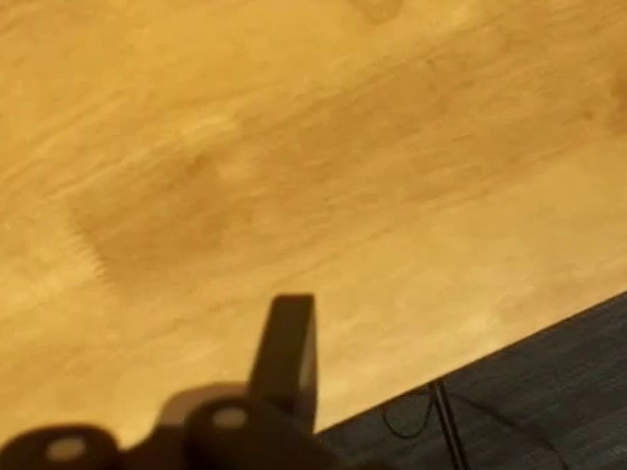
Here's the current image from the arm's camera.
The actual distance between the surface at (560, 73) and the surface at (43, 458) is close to 27.8 cm.
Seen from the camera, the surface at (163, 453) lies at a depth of 11.6 cm.
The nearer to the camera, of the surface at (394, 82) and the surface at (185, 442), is the surface at (185, 442).
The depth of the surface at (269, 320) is 14.2 cm.
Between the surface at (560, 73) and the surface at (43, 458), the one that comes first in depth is the surface at (43, 458).
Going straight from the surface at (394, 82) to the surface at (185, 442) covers 24.0 cm.
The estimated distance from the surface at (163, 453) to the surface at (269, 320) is 3.2 cm.
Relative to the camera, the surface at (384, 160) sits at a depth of 34.6 cm.
